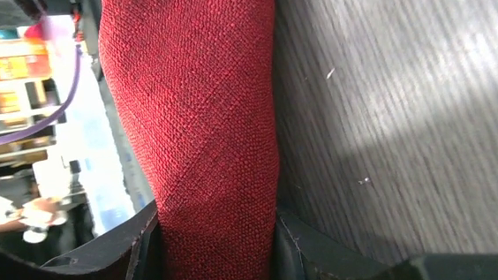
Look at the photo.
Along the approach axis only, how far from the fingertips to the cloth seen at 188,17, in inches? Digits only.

0.4

